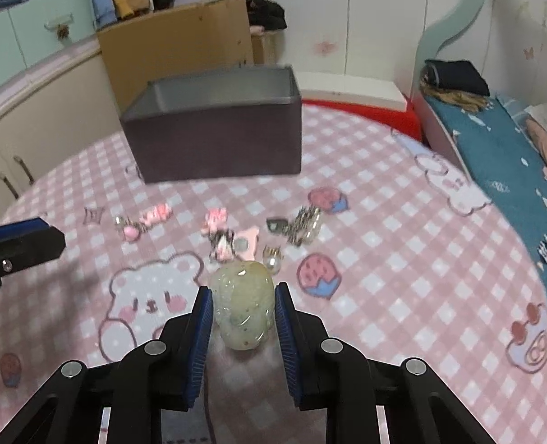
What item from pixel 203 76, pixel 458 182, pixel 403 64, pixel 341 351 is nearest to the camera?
pixel 341 351

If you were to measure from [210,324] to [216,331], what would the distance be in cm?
4.1

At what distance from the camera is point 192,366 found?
7.2cm

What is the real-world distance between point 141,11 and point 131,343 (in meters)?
1.261

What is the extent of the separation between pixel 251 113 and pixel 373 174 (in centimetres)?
11.7

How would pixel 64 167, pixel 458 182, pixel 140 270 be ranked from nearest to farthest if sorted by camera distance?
pixel 140 270 → pixel 458 182 → pixel 64 167

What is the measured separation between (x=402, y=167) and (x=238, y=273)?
0.193 m

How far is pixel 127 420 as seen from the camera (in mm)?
45

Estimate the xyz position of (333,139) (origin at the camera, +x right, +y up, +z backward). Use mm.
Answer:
(62, 83, -271)

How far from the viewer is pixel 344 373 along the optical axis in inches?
2.64

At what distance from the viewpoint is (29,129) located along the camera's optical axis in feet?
1.714

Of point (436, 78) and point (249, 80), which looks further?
point (436, 78)

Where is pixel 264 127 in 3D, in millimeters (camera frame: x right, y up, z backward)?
(-6, 70, -199)

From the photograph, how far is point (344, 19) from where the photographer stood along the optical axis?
1097 millimetres

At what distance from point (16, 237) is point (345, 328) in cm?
18.1

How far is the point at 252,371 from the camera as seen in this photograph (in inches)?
5.12

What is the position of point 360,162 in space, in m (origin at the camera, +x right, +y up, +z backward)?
(0.081, 0.055, -0.245)

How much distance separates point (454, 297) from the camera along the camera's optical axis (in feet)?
0.493

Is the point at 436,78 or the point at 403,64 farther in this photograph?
the point at 403,64

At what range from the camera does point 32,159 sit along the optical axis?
55.4 centimetres

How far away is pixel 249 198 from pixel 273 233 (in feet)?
0.132

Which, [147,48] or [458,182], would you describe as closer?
[458,182]

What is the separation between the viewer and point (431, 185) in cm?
22.3
